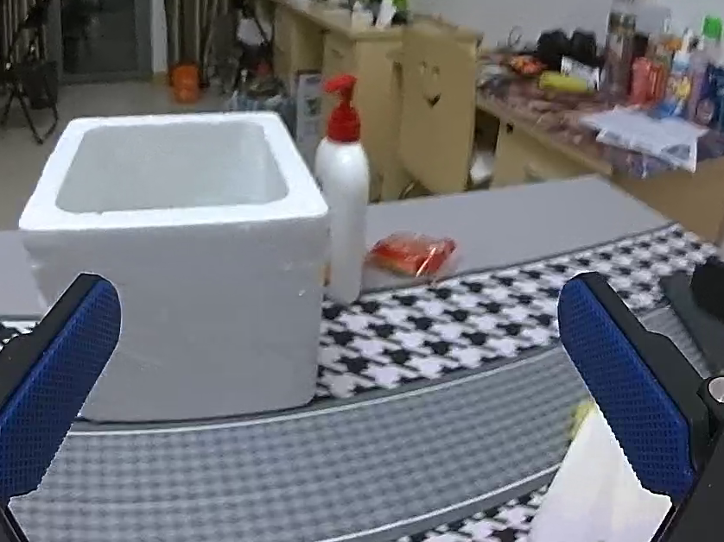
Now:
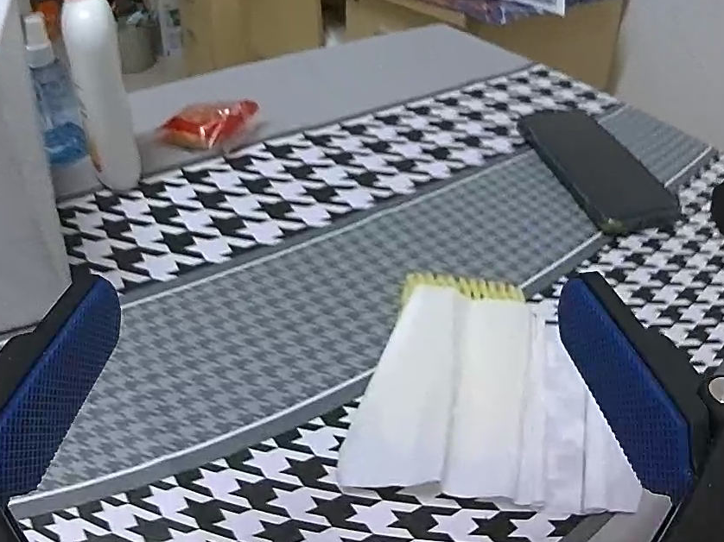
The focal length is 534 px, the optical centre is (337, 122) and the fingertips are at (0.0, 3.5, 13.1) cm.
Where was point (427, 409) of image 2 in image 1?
[595, 500]
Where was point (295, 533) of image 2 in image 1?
out of view
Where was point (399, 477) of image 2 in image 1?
[572, 541]
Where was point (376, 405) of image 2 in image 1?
[558, 494]
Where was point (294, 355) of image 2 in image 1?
[496, 454]
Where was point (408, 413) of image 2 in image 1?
[580, 501]
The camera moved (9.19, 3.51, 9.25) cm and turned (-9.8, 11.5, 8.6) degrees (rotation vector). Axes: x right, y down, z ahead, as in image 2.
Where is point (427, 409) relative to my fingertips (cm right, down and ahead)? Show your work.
Same point in image 1: (595, 500)
Lens distortion: too large to triangulate
Depth by eye ~ 20.3 cm
Right of the camera ~ 3.8 cm
Down from the camera ~ 12.4 cm
Offset = (right, down, depth) - fingertips = (3.8, 12.4, 20.3) - (0.0, 3.5, 13.1) = (3.8, 8.9, 7.2) cm
Between the fingers? no
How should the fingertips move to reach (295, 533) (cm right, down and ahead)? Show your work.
Same point in image 1: out of view, so can't triangulate
Depth by eye ~ 16.7 cm
Right of the camera ~ -1.7 cm
Down from the camera ~ 16.6 cm
Offset = (right, down, depth) - fingertips = (-1.7, 16.6, 16.7) - (0.0, 3.5, 13.1) = (-1.7, 13.1, 3.6) cm
Between the fingers? no
